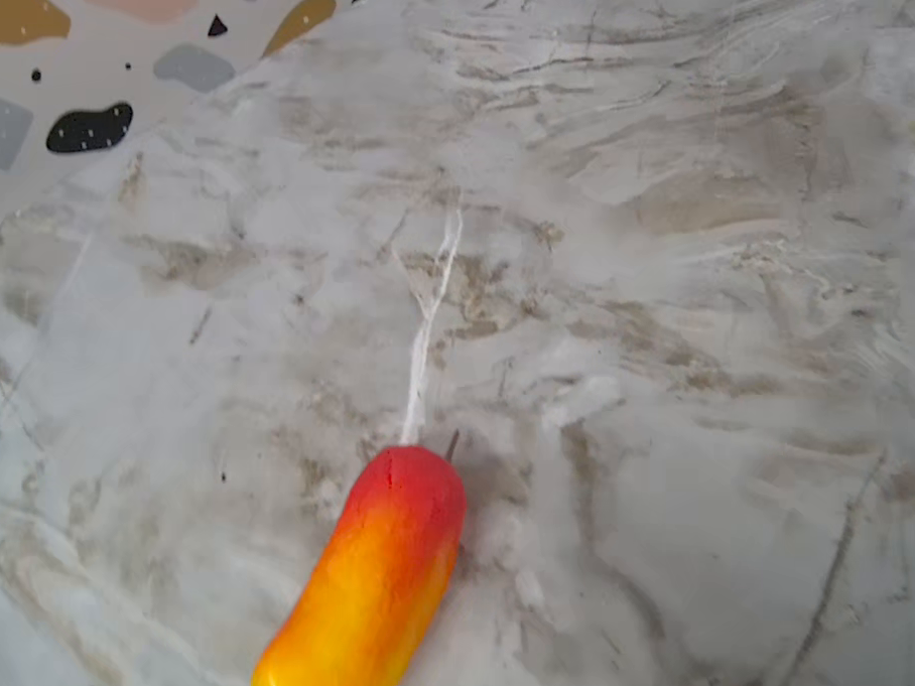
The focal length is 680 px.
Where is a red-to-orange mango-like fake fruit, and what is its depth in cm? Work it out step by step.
Location: (334, 663)
Edges: (315, 567), (428, 627)
Span in pixels = √((428 − 315)² + (627 − 567)²) = 128 px
True span ≈ 3.6 cm
Distance = focal length × true span / span in pixels = 680 × 3.6 / 128 = 19.1 cm
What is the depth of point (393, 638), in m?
0.184
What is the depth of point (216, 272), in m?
0.295
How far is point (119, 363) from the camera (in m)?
0.280
